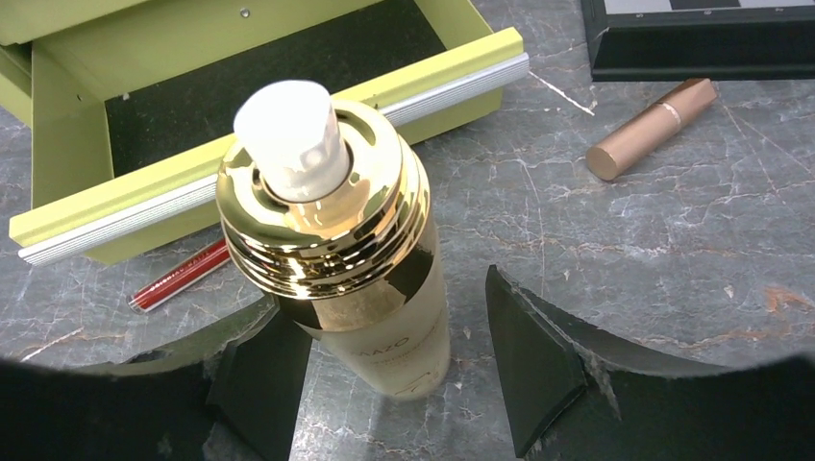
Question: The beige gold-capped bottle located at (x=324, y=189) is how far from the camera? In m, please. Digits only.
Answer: 0.069

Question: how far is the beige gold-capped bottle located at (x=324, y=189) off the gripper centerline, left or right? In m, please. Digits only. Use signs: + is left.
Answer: 0.012

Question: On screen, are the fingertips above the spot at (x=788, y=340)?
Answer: yes

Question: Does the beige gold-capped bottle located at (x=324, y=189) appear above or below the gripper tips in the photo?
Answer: above

